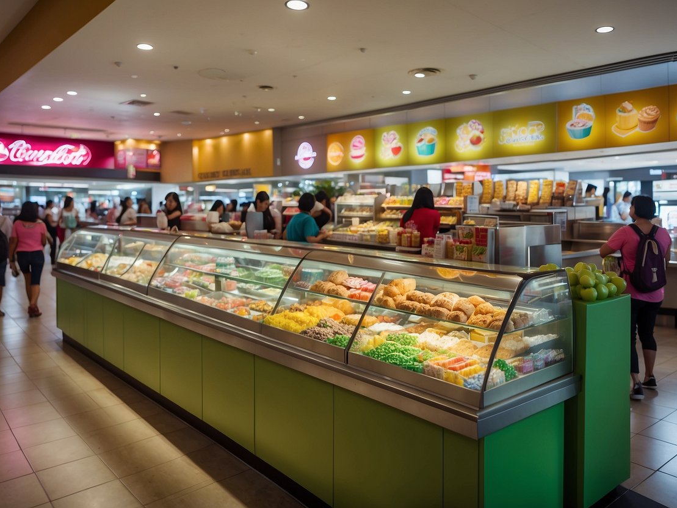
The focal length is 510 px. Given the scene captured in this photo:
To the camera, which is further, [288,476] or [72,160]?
[72,160]

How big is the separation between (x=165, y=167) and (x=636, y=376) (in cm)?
1356

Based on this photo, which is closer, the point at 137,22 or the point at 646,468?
the point at 646,468

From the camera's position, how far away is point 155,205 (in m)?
16.0

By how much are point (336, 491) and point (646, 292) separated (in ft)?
10.3

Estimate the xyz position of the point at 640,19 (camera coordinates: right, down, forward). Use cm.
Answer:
(298, -231, 499)

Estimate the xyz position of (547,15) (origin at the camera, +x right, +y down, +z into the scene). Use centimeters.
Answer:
(202, -229, 488)

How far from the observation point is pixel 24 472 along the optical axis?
3.23 meters

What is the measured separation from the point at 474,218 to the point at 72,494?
354cm

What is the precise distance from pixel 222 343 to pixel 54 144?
41.7 feet

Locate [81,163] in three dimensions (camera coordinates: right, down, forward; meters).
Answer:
(-7.09, -2.49, 14.18)

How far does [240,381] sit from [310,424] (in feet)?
2.35

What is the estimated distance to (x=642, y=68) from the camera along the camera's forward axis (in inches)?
257

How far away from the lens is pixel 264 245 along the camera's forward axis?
12.8ft

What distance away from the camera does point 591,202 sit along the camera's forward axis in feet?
26.4

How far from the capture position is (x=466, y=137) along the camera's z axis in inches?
345

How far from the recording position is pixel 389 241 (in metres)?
6.90

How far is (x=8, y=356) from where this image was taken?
222 inches

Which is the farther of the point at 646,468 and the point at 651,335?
the point at 651,335

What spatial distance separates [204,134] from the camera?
13.1 meters

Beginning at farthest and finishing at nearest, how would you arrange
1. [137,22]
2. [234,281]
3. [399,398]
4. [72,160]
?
[72,160]
[137,22]
[234,281]
[399,398]

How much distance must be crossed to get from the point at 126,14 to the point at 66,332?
3640 millimetres

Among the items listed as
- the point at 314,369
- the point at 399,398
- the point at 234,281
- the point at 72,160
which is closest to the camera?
the point at 399,398
